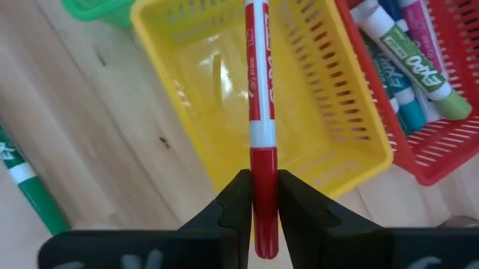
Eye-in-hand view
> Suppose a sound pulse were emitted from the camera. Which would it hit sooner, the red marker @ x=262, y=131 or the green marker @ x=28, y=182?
The red marker.
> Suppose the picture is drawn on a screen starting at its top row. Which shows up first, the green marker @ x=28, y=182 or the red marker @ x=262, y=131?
The red marker.
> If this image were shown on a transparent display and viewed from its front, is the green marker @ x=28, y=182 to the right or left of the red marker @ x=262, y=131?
Left.
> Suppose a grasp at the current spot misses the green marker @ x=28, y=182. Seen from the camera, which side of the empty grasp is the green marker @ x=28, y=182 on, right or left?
Left.
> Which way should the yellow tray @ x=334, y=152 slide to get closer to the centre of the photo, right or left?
Left.
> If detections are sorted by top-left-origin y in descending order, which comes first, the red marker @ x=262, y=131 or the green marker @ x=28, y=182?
The green marker.
